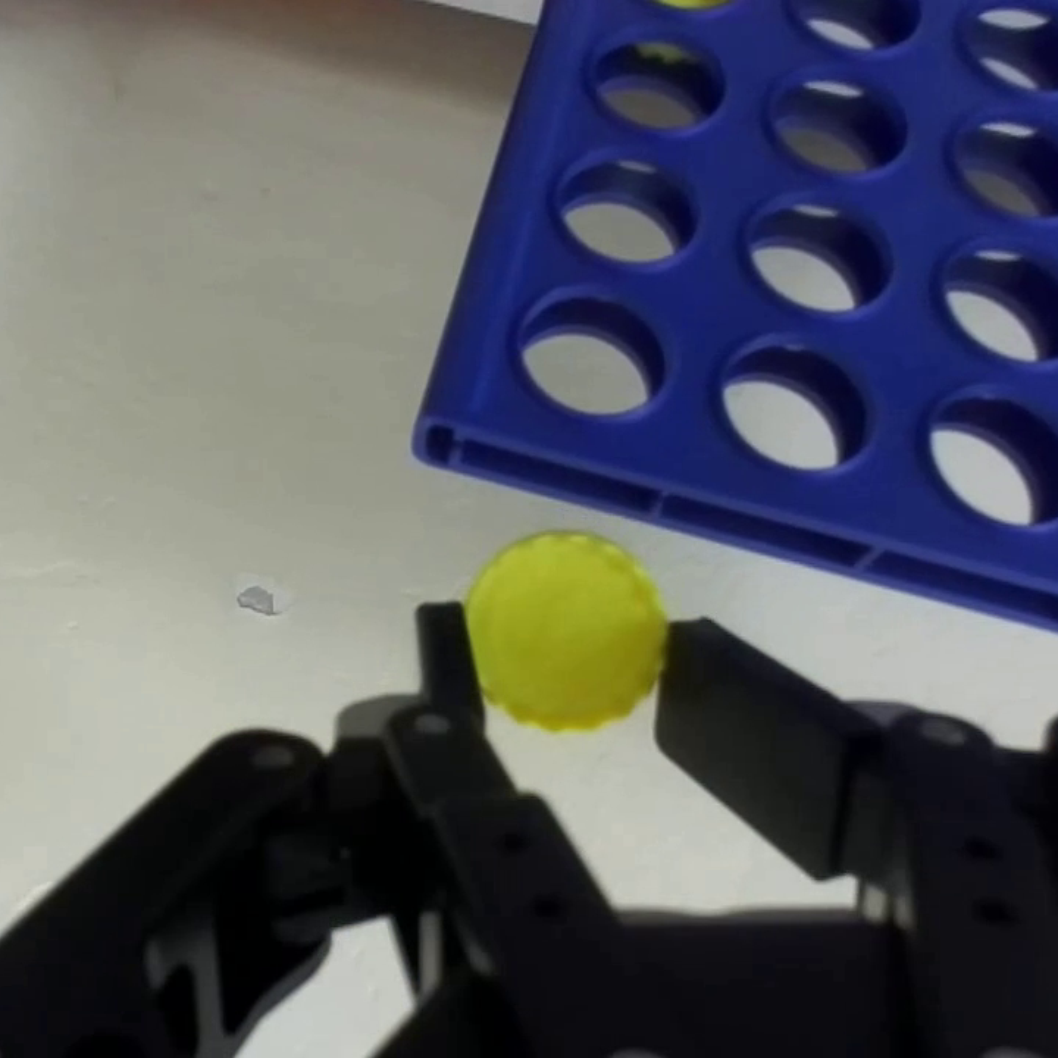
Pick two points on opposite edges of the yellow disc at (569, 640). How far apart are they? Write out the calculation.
Actual size ~ 3.0 cm
Opposite edges: (548, 533), (588, 729)
Apparent size = sqrt((588 - 548)**2 + (729 - 533)**2) = 200 px
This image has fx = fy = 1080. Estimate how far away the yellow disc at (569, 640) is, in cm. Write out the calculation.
Depth = focal length * actual size / apparent size = 1080 * 3.0 / 200 = 16.2 cm
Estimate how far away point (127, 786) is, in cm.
33.0
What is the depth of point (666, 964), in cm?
8.4
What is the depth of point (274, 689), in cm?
34.6
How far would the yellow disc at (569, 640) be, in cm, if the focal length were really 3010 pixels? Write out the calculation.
Depth = focal length * actual size / apparent size = 3010 * 3.0 / 200 = 45.1 cm
